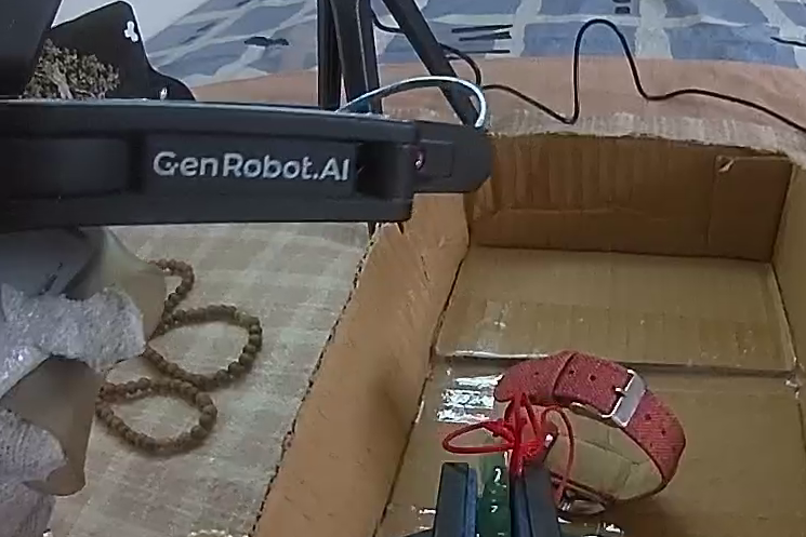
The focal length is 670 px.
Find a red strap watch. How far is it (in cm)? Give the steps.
Location: (598, 388)
Edges: (521, 362), (682, 455)
Size in the image = sqrt((682 - 521)**2 + (455 - 362)**2) = 186 px
Physical size ~ 5.9 cm
Depth = focal length * physical size / size in the image = 670 * 5.9 / 186 = 21.3 cm
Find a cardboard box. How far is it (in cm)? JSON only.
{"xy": [695, 266], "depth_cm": 31.2}
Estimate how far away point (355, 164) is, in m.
0.115
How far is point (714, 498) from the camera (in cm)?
22.0
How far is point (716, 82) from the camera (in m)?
0.475
